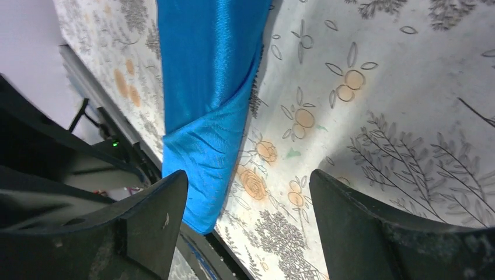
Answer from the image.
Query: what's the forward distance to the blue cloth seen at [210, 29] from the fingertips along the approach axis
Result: approx. 51mm
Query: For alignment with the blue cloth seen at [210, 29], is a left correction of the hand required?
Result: yep
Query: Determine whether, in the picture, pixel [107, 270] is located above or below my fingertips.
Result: below
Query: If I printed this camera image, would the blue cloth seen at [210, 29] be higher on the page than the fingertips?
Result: yep
